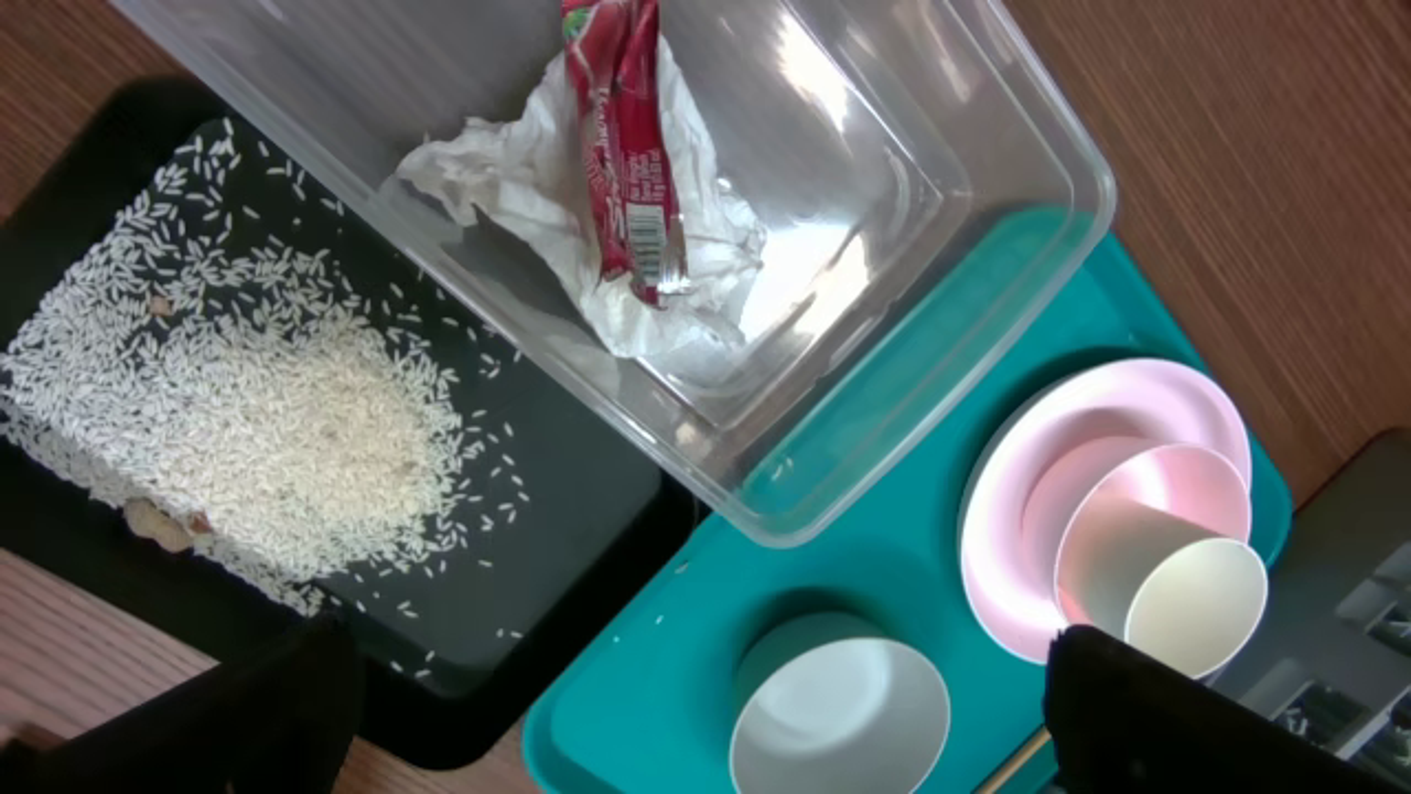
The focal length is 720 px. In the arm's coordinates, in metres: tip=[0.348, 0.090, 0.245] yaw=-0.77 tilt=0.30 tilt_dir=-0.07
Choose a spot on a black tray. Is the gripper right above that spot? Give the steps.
Black tray: pixel (576, 565)
Where the gripper would land: (599, 378)
Error right in the picture ≈ -0.008 m
Error up in the picture ≈ -0.118 m
Picture right, in the arm's axes = (cos(yaw), sin(yaw)) = (cos(-0.77), sin(-0.77)) = (0.718, -0.696)
Picture up, in the arm's axes = (-sin(yaw), cos(yaw)) = (0.696, 0.718)
Move = error right × picture right + error up × picture up = -0.008 × (0.718, -0.696) + (-0.118) × (0.696, 0.718) = (-0.088, -0.079) m
Goal = tip + move = (0.348, 0.090) + (-0.088, -0.079) = (0.260, 0.011) m
Distance to move = √((-0.088)² + (-0.079)²) = 0.118 m
Lined up (within 0.02 m)? 0.118 ≥ 0.02, so no
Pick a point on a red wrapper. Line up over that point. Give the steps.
Red wrapper: pixel (620, 58)
Where the gripper would land: (599, 378)
Error right in the picture ≈ 0.015 m
Error up in the picture ≈ 0.111 m
Picture right, in the arm's axes = (cos(yaw), sin(yaw)) = (cos(-0.77), sin(-0.77)) = (0.718, -0.696)
Picture up, in the arm's axes = (-sin(yaw), cos(yaw)) = (0.696, 0.718)
Move = error right × picture right + error up × picture up = 0.015 × (0.718, -0.696) + 0.111 × (0.696, 0.718) = (0.088, 0.069) m
Goal = tip + move = (0.348, 0.090) + (0.088, 0.069) = (0.436, 0.159) m
Distance to move = √(0.088² + 0.069²) = 0.112 m
Already lined up (within 0.02 m)? 0.112 ≥ 0.02, so no
